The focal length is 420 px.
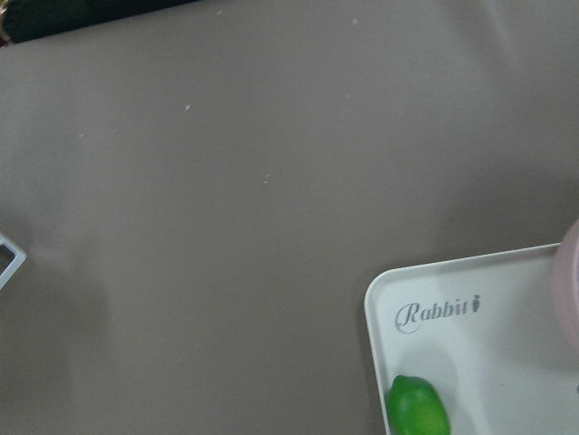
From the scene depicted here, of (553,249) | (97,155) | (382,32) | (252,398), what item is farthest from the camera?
(382,32)

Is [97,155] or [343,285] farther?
[97,155]

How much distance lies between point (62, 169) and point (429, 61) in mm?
429

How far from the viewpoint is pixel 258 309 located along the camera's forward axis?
422 millimetres

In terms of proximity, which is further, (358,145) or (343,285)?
(358,145)

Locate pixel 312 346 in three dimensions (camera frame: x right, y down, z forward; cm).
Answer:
(2.2, 12.4, 41.4)

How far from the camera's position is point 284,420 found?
1.308 feet

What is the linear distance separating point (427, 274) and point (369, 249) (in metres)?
0.062

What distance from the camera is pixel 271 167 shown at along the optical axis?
1.498ft

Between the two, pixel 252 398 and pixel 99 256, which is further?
pixel 99 256

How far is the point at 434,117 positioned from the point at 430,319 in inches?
8.64

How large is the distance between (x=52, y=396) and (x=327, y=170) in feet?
1.167

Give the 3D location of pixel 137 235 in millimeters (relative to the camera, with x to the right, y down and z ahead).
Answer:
(-159, 16, 442)

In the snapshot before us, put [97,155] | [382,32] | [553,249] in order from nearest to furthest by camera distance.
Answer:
1. [553,249]
2. [97,155]
3. [382,32]

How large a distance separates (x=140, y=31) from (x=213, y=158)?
0.187m

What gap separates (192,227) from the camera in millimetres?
443

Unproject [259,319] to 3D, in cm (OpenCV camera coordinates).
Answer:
(-3.1, 9.9, 42.0)

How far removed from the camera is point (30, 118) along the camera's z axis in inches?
18.69

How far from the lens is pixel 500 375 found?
0.405 m

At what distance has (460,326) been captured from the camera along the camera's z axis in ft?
1.364

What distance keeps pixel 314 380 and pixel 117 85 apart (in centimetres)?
38.8

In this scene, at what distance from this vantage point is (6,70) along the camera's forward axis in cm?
49.0

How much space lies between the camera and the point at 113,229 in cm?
44.3
